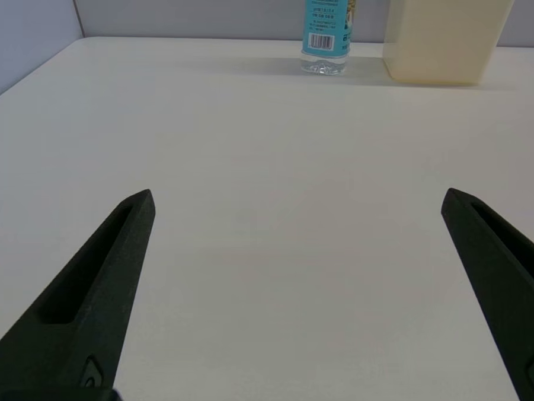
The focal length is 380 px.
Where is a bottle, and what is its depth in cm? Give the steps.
Position in the image: (328, 22)
Opposite edges: (303, 34), (350, 38)
Size in pixels = sqrt((350 - 303)^2 + (38 - 34)^2) = 47 px
Actual size: about 5.5 cm
Depth = focal length * actual size / size in pixels = 380 * 5.5 / 47 = 44.5 cm
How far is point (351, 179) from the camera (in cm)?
31.4
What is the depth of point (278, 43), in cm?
57.4
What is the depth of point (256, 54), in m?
0.54
